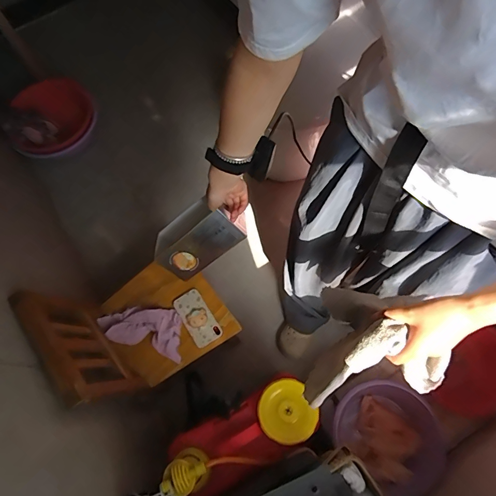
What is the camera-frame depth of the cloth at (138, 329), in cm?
97.3
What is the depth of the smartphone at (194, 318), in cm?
98.4
